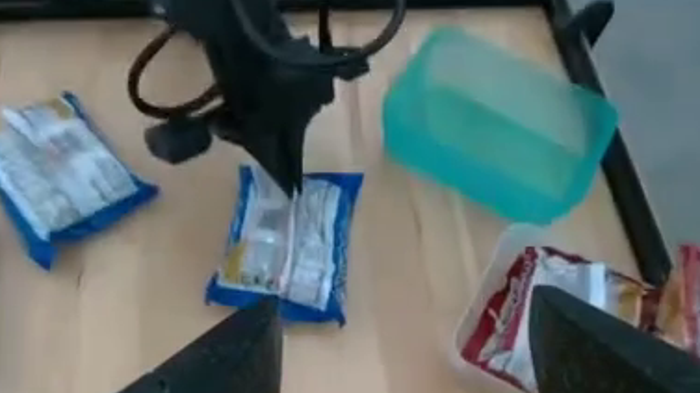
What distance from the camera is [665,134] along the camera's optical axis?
1641 millimetres

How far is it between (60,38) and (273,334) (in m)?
0.604

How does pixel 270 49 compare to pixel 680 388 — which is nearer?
pixel 680 388

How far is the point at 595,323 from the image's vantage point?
87 mm

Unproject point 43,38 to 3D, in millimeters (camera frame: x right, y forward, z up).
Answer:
(-302, 597, 156)

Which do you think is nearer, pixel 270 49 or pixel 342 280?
pixel 270 49

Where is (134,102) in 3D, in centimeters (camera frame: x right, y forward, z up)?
(-18.5, 51.8, 8.0)

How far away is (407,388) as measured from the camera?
0.461 metres

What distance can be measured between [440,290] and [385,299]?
0.048 meters

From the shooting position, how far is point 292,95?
16.47 inches

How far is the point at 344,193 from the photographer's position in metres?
0.504

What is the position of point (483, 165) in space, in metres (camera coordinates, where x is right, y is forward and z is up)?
(0.113, 0.512, 0.025)

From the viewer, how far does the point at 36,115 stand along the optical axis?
1.702 ft

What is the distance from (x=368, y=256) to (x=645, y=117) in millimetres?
1426

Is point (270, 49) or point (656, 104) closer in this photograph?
point (270, 49)

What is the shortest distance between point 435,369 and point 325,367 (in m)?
0.087

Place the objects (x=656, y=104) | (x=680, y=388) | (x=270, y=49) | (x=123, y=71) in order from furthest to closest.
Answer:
(x=656, y=104)
(x=123, y=71)
(x=270, y=49)
(x=680, y=388)

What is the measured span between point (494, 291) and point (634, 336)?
0.379 m

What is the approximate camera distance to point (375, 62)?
619 mm

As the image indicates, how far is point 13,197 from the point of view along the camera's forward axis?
480 millimetres

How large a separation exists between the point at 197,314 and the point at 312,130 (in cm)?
20.3

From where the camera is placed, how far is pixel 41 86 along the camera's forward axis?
1.868ft

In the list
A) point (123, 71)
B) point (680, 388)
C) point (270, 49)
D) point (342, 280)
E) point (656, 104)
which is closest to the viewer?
point (680, 388)
